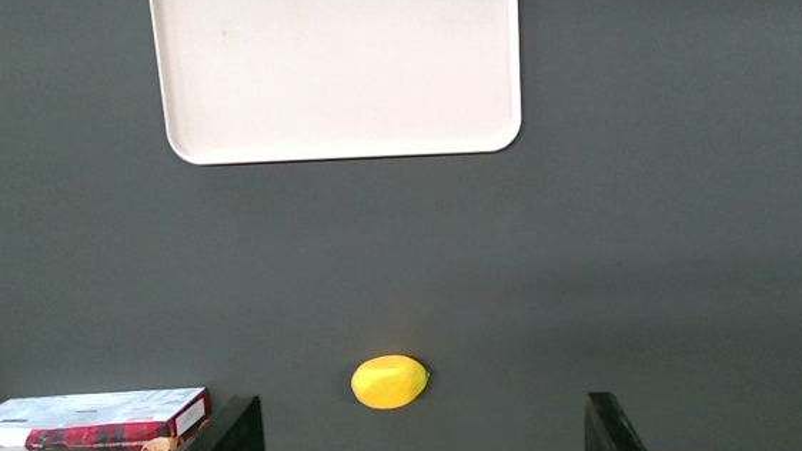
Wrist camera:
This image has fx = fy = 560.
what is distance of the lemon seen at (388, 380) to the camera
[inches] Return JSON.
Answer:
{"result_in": 23.9}
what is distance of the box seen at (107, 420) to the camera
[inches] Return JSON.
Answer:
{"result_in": 23.1}
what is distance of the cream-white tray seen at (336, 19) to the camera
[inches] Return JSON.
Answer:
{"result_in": 22.8}
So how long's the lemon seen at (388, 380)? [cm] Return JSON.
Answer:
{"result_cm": 8.6}
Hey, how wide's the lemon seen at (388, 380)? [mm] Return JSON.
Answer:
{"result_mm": 57}
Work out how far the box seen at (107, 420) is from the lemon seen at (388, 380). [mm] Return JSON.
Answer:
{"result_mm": 301}
